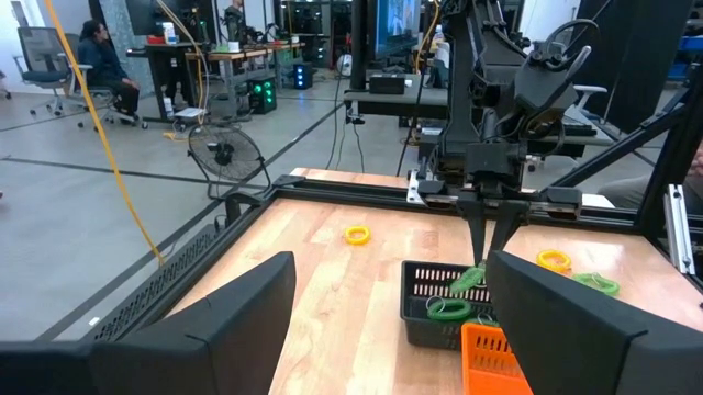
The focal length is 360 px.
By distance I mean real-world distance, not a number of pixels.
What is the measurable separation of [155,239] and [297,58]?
13.431 feet

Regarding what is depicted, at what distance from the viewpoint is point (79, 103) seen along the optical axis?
485.4 cm

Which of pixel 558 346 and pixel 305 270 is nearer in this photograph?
pixel 558 346

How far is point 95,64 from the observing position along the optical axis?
12.175ft

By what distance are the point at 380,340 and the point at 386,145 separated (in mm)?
3296

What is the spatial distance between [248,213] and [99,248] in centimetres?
189.8

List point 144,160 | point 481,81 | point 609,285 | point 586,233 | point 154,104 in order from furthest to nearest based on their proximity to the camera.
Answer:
point 154,104
point 144,160
point 586,233
point 609,285
point 481,81

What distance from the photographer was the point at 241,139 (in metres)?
2.58

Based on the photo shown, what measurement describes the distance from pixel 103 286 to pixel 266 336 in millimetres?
2114

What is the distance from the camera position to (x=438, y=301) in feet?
1.55

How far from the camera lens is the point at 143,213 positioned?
8.026ft

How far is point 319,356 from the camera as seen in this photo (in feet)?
1.34

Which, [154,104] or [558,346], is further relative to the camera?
[154,104]

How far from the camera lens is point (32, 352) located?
36mm

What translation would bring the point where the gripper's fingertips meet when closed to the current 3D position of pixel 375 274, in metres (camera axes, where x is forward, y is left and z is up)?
(0.436, -0.022, -0.094)

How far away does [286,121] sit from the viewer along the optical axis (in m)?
4.51

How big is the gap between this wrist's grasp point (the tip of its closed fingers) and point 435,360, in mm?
349

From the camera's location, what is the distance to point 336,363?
39.9 centimetres

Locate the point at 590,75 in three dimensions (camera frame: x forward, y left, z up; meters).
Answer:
(3.427, -2.298, 1.227)

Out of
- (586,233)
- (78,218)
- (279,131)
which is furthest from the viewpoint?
(279,131)

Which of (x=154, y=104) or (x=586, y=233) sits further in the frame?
(x=154, y=104)

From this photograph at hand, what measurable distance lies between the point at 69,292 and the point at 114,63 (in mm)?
3130

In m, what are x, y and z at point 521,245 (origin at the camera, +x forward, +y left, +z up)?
(0.623, -0.293, -0.078)

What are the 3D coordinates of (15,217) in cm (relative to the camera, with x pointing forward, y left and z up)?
(234.7, 225.6, -11.2)

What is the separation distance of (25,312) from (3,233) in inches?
37.39

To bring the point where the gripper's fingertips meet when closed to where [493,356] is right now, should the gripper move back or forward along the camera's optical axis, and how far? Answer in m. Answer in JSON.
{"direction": "forward", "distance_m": 0.275}

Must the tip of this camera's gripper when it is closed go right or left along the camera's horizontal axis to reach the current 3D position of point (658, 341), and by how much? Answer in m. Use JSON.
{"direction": "right", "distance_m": 0.038}
